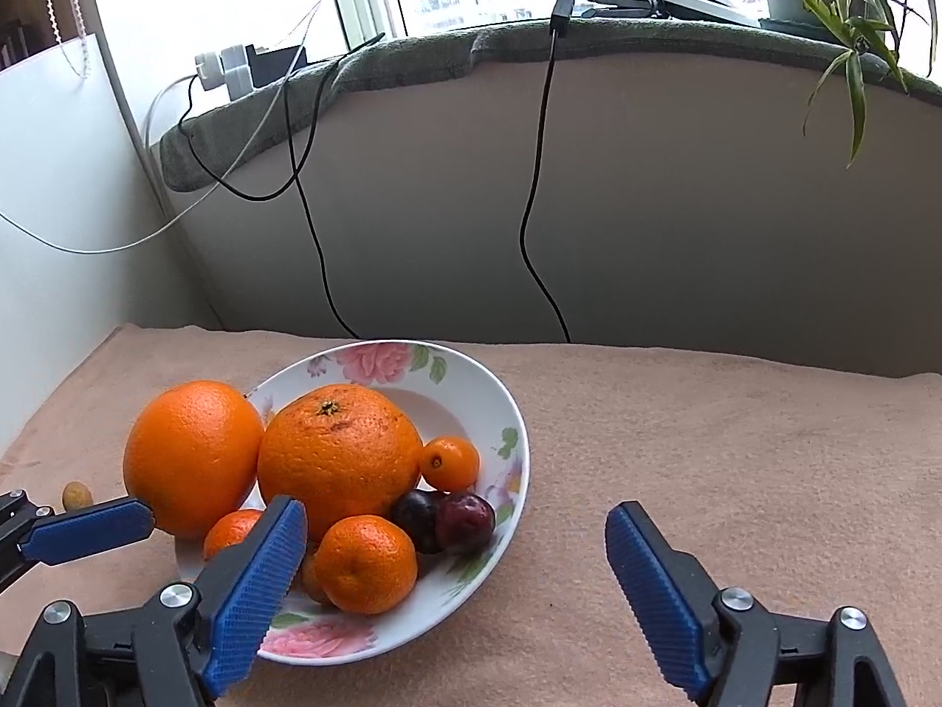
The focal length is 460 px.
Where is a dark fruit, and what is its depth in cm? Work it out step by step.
Pixel: (463, 525)
Opposite edges: (435, 518), (495, 527)
Size in pixels = sqrt((495 - 435)^2 + (527 - 518)^2) = 61 px
Real size: about 2.1 cm
Distance = focal length * real size / size in pixels = 460 * 2.1 / 61 = 15.8 cm
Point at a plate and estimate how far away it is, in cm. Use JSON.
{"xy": [443, 388], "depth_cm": 23.6}
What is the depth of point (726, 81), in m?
0.229
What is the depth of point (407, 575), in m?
0.149
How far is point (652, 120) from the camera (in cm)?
27.2
